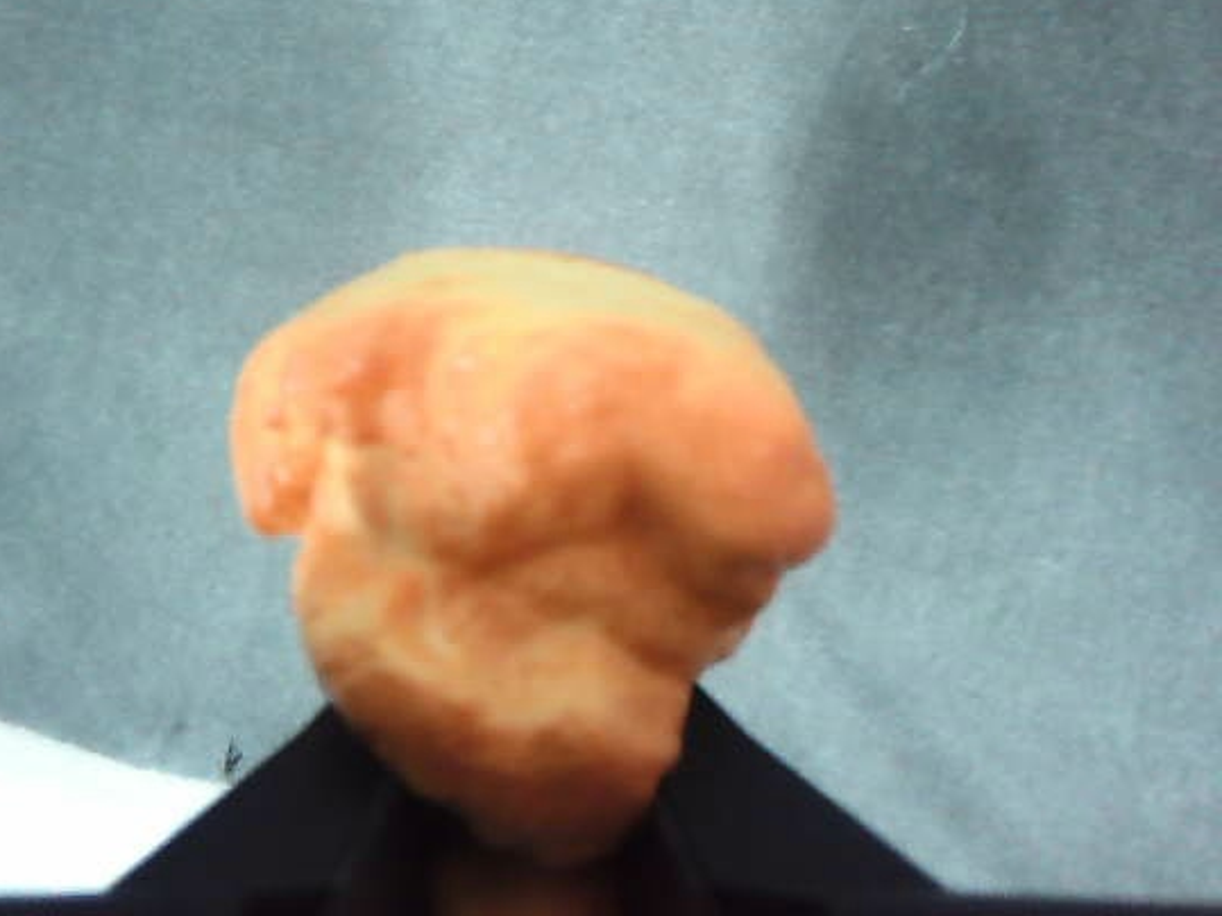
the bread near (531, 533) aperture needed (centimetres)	4.5
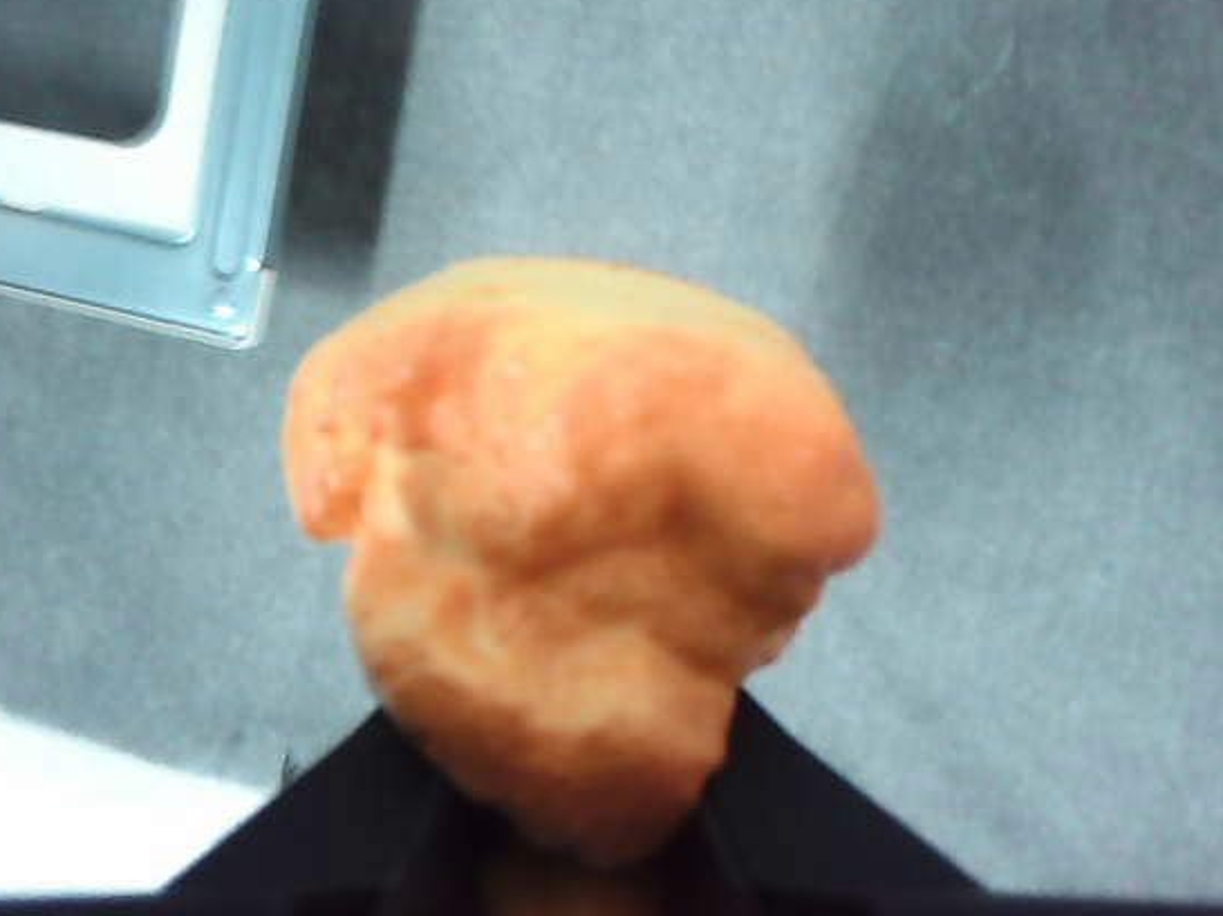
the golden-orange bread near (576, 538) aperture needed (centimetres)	4.6
